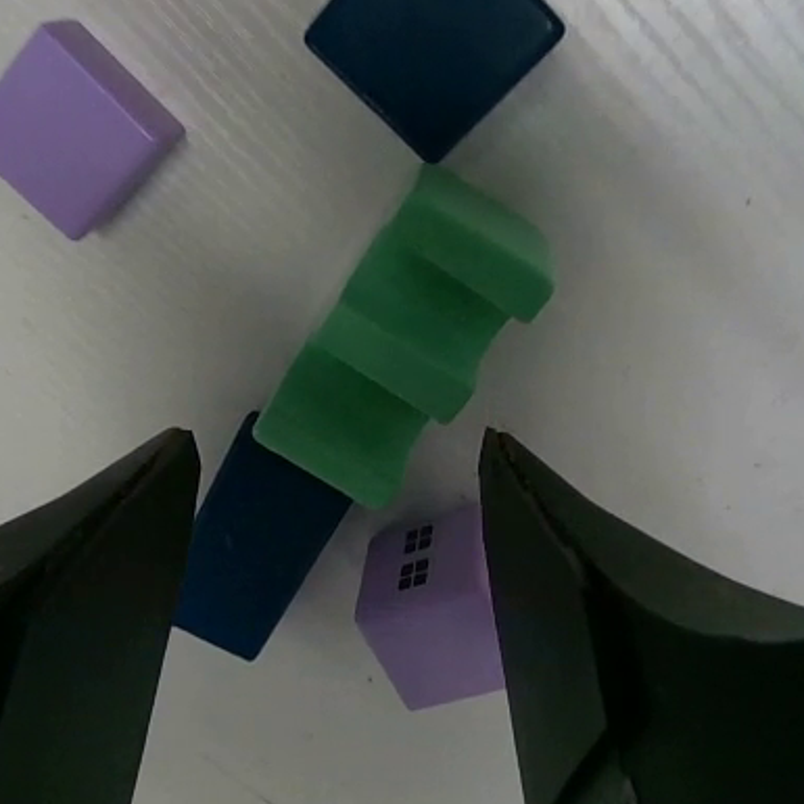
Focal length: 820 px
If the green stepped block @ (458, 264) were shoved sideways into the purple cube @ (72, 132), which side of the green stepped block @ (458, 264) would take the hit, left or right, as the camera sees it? left
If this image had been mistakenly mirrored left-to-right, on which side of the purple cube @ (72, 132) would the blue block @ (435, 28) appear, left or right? left
